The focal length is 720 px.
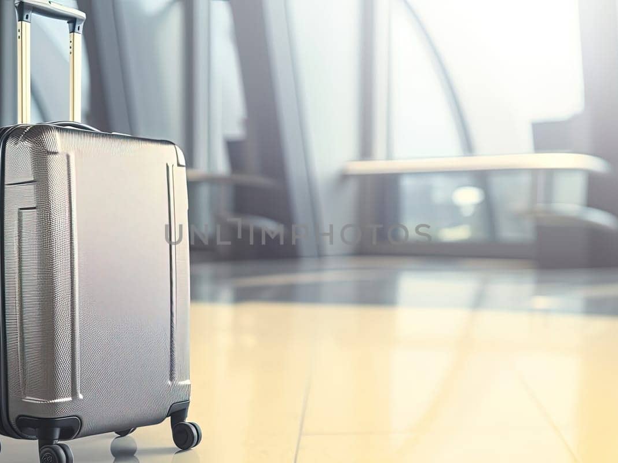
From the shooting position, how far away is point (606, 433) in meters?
1.25

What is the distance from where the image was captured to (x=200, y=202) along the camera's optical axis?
5.91 meters

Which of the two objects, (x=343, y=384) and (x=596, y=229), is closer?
(x=343, y=384)

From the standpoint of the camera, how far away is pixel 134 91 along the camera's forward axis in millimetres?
6297

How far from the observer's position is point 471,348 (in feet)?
6.73

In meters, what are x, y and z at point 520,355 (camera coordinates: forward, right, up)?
(1.94, 0.57, -0.33)

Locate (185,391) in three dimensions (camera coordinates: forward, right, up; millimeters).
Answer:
(1157, -201, -259)

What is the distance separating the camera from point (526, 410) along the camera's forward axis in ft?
4.56

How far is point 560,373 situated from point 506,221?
4.33 metres

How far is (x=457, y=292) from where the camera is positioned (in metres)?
3.60

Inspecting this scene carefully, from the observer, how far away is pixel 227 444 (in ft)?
3.80

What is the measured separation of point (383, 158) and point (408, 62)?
35.5 inches

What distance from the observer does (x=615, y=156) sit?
4953 mm

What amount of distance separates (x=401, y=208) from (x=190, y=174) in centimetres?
187

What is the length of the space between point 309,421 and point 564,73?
5.29 meters

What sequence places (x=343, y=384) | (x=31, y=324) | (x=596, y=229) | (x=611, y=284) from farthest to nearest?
(x=596, y=229) → (x=611, y=284) → (x=343, y=384) → (x=31, y=324)

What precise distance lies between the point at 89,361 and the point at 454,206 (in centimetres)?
540

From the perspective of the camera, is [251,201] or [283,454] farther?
[251,201]

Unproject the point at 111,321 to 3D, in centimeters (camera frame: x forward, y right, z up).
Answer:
(104, -29, -13)

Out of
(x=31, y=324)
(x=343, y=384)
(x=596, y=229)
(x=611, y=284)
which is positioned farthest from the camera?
(x=596, y=229)

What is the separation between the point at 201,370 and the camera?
1.73m

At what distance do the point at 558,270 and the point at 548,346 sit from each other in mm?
3095
